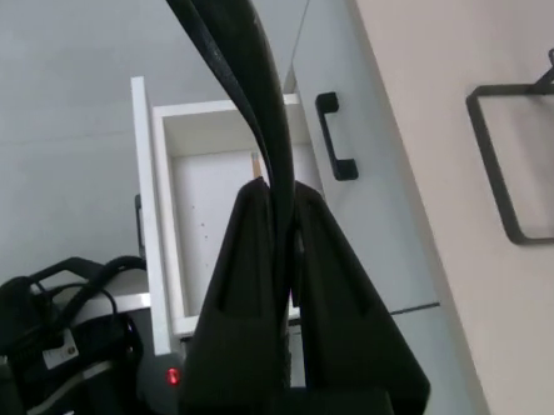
### the depth at the spot at pixel (43, 24)? Roughly is fine.
118 cm

### distance camera the open white drawer at (209, 199)
Roughly is fine.
69 cm

### Of the two, the spot at pixel (19, 135) and the spot at pixel (161, 134), which is closest to the camera?
the spot at pixel (161, 134)

### Looking at this photo, would you say the spot at pixel (380, 250) is nearer to the camera than the spot at pixel (78, 15)? Write 1 for yes and 0 for no.
1

